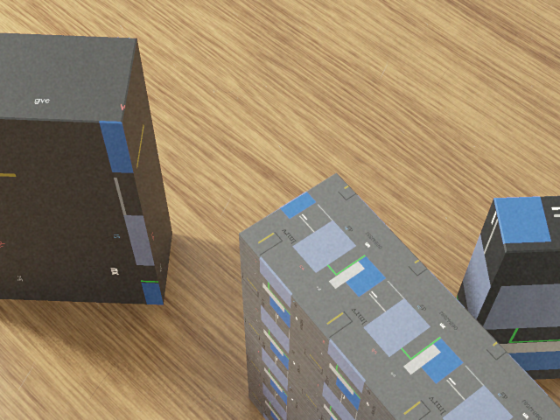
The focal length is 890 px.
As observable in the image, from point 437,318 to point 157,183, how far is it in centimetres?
26.0

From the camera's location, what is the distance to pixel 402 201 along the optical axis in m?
0.703

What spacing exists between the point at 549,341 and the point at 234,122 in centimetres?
31.9

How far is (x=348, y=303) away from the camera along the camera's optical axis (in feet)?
1.344

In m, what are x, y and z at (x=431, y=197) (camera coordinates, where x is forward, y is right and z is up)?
(0.705, 0.121, 0.010)

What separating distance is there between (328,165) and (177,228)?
13.3 centimetres

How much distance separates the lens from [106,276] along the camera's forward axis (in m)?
0.617

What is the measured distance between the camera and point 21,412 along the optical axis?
1.994 feet

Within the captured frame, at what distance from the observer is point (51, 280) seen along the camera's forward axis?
0.626m

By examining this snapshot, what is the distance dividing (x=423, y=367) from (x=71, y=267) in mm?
300

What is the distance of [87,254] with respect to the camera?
59.3 cm

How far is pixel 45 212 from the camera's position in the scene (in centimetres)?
55.1

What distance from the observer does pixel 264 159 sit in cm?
72.4

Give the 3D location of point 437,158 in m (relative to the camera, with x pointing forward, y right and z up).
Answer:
(0.726, 0.129, 0.042)

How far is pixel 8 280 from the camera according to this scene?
628mm

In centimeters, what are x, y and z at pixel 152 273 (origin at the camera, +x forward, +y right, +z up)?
(61.2, -8.7, -4.3)
